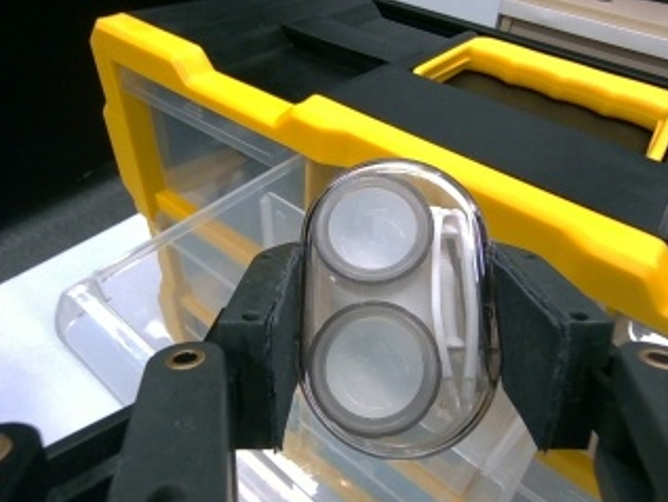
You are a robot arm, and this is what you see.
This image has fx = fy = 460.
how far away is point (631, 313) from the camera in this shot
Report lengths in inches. about 4.7 in
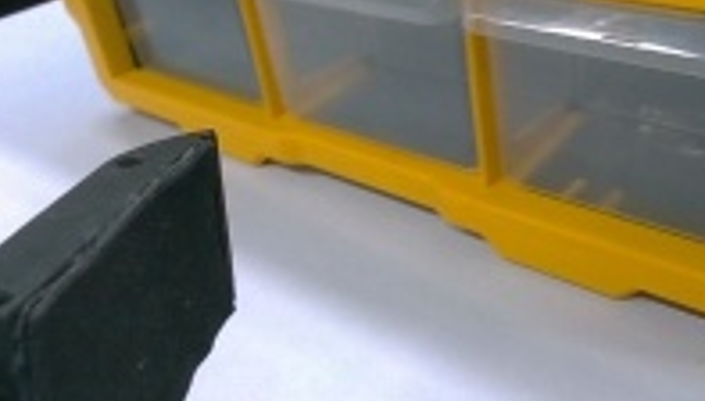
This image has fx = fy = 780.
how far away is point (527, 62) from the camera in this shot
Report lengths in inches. about 9.8 in
